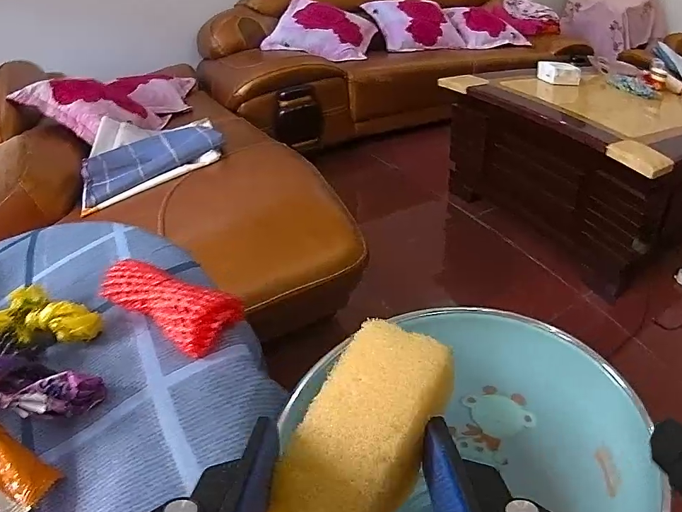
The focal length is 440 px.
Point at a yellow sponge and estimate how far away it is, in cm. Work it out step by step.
Pixel: (354, 458)
Endpoints: (288, 437), (401, 505)
Size in the image = sqrt((401 - 288)**2 + (505 - 437)**2) = 132 px
Real size ~ 3.6 cm
Depth = focal length * real size / size in the image = 440 * 3.6 / 132 = 12.0 cm
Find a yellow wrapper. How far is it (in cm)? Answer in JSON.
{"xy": [42, 317], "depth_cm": 25.2}
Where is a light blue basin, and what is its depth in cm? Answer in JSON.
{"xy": [559, 422], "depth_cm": 28.2}
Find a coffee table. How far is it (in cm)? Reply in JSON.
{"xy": [594, 138], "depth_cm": 89.1}
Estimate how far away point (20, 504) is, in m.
0.170
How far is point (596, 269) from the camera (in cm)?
110.1
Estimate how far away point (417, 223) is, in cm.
144.9
